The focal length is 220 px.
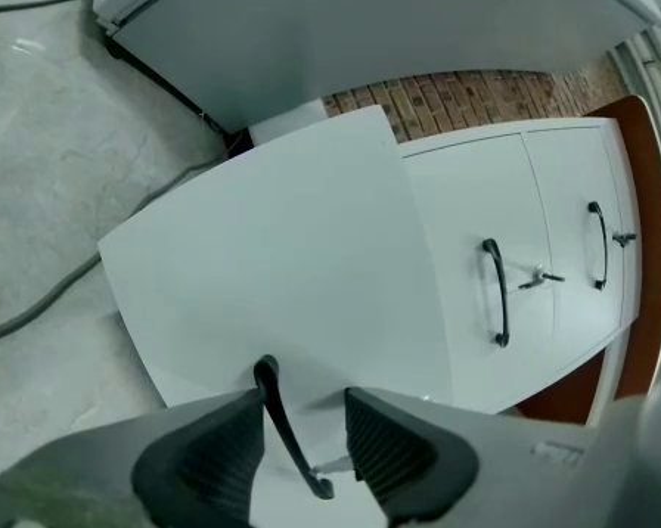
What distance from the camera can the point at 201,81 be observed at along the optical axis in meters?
0.348

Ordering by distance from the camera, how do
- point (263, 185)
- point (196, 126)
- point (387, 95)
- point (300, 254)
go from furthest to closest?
point (387, 95) > point (196, 126) > point (300, 254) > point (263, 185)

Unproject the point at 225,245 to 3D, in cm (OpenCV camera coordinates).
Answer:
(-4.3, -0.8, 8.5)

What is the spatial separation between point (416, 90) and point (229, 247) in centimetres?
90.1

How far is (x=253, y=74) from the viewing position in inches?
15.56

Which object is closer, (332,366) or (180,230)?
(180,230)

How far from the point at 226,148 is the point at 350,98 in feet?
1.463

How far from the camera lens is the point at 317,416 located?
0.113 meters

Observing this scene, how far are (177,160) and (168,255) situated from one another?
39.2 centimetres

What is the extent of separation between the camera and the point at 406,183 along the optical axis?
102 mm

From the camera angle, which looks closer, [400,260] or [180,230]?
[180,230]

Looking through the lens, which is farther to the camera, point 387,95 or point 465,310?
point 387,95

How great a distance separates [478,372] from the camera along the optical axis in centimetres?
20.9

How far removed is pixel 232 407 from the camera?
0.076m

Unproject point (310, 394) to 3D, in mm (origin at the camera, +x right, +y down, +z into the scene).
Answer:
(-10, 72, 111)

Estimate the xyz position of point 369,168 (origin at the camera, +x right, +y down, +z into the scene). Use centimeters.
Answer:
(1.9, -4.4, 10.0)

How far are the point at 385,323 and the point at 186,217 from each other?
0.105m

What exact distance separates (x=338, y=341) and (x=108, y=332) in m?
0.212

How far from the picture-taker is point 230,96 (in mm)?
440

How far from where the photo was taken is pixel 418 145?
0.611ft

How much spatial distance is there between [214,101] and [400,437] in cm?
65.7

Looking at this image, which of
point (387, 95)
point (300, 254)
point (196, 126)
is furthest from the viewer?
point (387, 95)

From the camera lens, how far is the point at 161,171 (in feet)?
0.955
